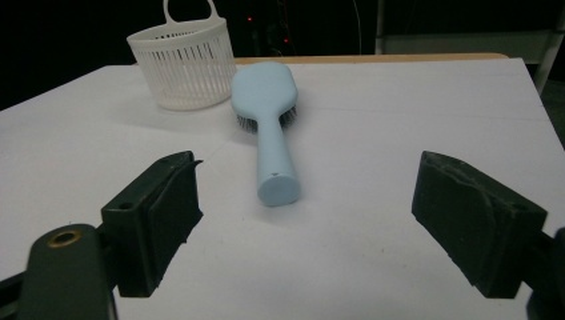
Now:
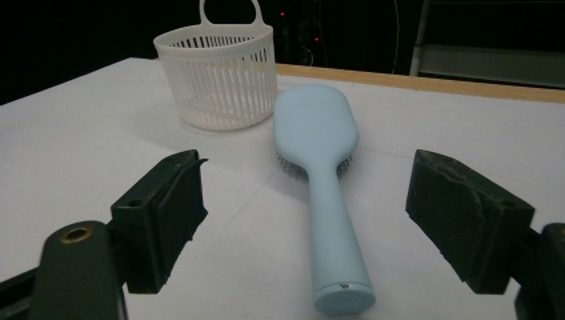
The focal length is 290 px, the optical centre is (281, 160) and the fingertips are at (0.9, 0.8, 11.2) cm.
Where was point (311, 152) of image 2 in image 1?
[258, 106]
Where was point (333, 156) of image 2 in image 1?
[276, 107]
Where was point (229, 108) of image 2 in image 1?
[198, 93]
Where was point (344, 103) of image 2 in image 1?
[287, 71]
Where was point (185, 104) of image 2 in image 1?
[161, 94]
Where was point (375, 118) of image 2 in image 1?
[318, 85]
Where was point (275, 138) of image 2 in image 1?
[232, 103]
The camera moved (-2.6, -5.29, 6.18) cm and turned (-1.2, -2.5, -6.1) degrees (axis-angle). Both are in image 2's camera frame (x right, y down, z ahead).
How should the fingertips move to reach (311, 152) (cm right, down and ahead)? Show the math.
In image 1: (258, 106)
Lens distortion: small
Corrected for the turn = (258, 106) rotated by (1.2, 2.5, 6.1) degrees = (277, 98)
Disparity in y = 98 - 152 = -54 px
Pixels from centre = 98 - 160 = -62 px
Depth = (focal length × move down - pixels from centre × move ahead) / disparity = (290 × (-5.29) - (-62) × 6.18) / (-54) = (-1534.1 - (-383.16)) / (-54) = -1150.94 / (-54) = 21.3 cm
Right of the camera = (x - centre x) × depth / focal length = (311 - 281) × 21.3 / 290 = 2.2 cm
Down from the camera = (y - centre y) × depth / focal length = (152 - 160) × 21.3 / 290 = -0.6 cm
Offset = (right, down, depth) - fingertips = (2.2, -0.6, 21.3) - (0.9, 0.8, 11.2) = (1.3, -1.4, 10.1) cm
Is that point where the fingertips would close? no
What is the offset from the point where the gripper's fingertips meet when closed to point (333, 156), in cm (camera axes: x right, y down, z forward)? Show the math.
In image 1: (276, 107)
Lens distortion: small
Corrected for the turn = (276, 107) rotated by (1.2, 2.5, 6.1) degrees = (295, 101)
Disparity in y = 101 - 156 = -55 px
Pixels from centre = 101 - 160 = -59 px
Depth = (focal length × move down - pixels from centre × move ahead) / disparity = (290 × (-5.29) - (-59) × 6.18) / (-55) = (-1534.1 - (-364.62)) / (-55) = -1169.48 / (-55) = 21.3 cm
Right of the camera = (x - centre x) × depth / focal length = (333 - 281) × 21.3 / 290 = 3.8 cm
Down from the camera = (y - centre y) × depth / focal length = (156 - 160) × 21.3 / 290 = -0.3 cm
Offset = (right, down, depth) - fingertips = (3.8, -0.3, 21.3) - (0.9, 0.8, 11.2) = (2.9, -1.1, 10.1) cm
Is that point where the fingertips would close? no
